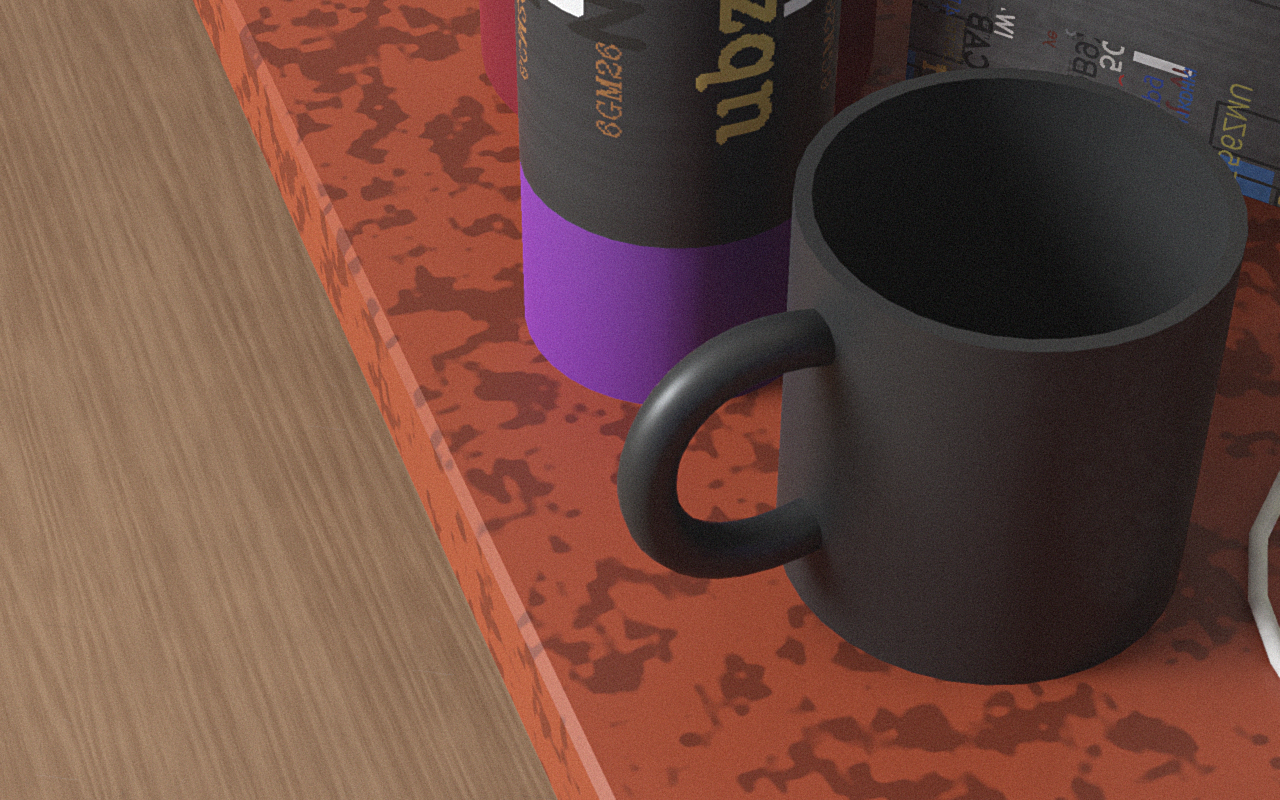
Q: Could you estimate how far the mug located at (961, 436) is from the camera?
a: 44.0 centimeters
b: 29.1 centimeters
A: a
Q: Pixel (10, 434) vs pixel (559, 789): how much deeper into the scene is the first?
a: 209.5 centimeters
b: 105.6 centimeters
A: b
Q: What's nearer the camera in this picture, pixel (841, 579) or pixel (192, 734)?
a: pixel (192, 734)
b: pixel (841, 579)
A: b
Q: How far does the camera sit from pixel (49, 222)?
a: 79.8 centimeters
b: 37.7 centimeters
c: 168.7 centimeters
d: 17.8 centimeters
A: c
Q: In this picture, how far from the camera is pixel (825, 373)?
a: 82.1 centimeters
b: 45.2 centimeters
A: b
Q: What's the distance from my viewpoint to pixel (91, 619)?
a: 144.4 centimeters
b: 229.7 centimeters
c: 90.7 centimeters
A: a
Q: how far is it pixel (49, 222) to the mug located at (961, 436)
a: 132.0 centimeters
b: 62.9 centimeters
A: a
